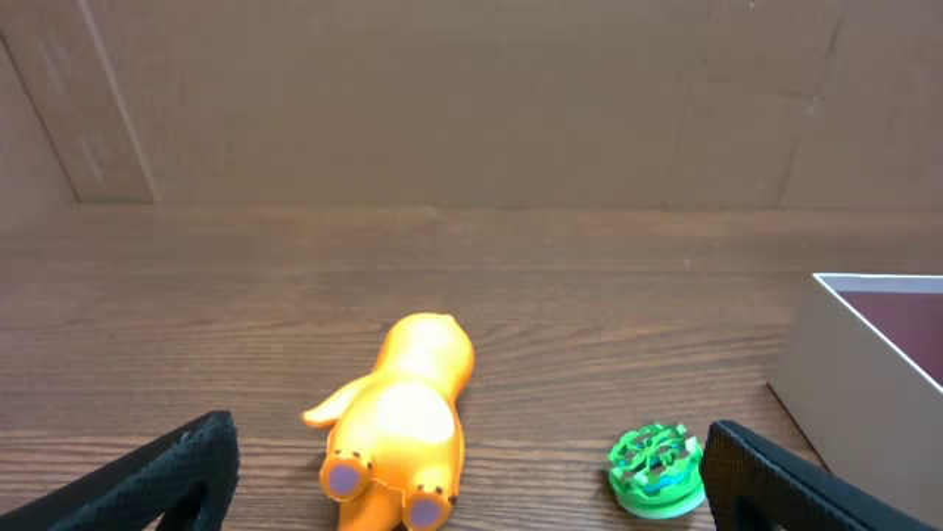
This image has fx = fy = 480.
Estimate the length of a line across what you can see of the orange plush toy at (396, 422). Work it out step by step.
Real size: about 7.9 cm
Edge pixels: (305, 422), (458, 422)
Size in the image = 458 - 305 = 153 px
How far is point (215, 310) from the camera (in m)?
0.414
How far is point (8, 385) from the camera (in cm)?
33.5
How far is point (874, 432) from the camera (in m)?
0.236
